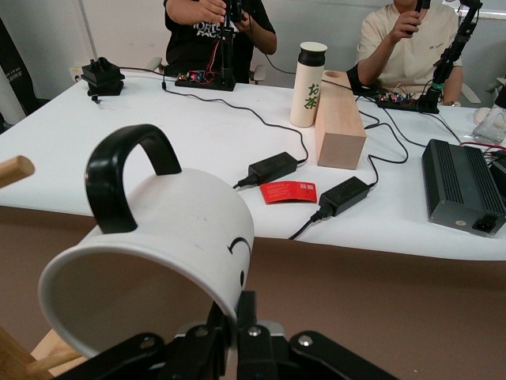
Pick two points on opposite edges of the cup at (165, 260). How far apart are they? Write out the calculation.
Physical size ≈ 6.8 cm
Endpoints: (92, 230), (240, 291)
Size in pixels = sqrt((240 - 92)^2 + (291 - 230)^2) = 160 px
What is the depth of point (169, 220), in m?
0.131
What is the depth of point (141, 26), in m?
1.798
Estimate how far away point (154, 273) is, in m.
0.185
